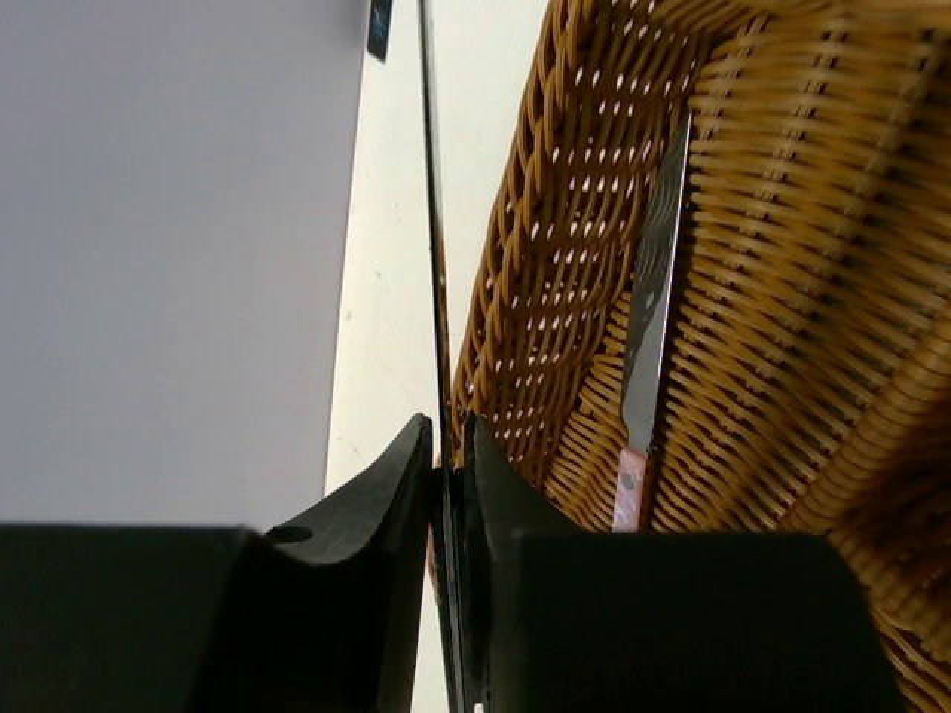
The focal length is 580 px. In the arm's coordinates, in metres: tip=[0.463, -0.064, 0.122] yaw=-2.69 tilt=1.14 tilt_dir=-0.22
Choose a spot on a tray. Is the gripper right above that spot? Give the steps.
Tray: at (572, 223)
Spot straight below the gripper: (708, 374)
Offset right in the picture: about -0.040 m
Offset up in the picture: about 0.049 m
Picture right, in the arm's axes = (cos(yaw), sin(yaw)) = (cos(-2.69), sin(-2.69)) = (-0.900, -0.436)
Picture up, in the arm's axes = (-sin(yaw), cos(yaw)) = (0.436, -0.900)
Move = offset right * picture right + offset up * picture up = -0.040 * (-0.900, -0.436) + 0.049 * (0.436, -0.900) = (0.057, -0.027) m
Target = tip + move = (0.463, -0.064) + (0.057, -0.027) = (0.520, -0.091) m
Length of the move = sqrt(0.057^2 + (-0.027)^2) = 0.063 m
Lined up (within 0.02 m)? 0.063 >= 0.02, so no
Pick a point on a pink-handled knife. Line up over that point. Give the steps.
Pink-handled knife: at (650, 318)
Spot straight below the gripper: (708, 374)
Offset right in the picture: about -0.025 m
Offset up in the picture: about 0.015 m
Picture right, in the arm's axes = (cos(yaw), sin(yaw)) = (cos(-2.69), sin(-2.69)) = (-0.900, -0.436)
Picture up, in the arm's axes = (-sin(yaw), cos(yaw)) = (0.436, -0.900)
Move = offset right * picture right + offset up * picture up = -0.025 * (-0.900, -0.436) + 0.015 * (0.436, -0.900) = (0.029, -0.003) m
Target = tip + move = (0.463, -0.064) + (0.029, -0.003) = (0.492, -0.067) m
Length of the move = sqrt(0.029^2 + (-0.003)^2) = 0.029 m
Lined up before moving (within 0.02 m)? 0.029 >= 0.02, so no
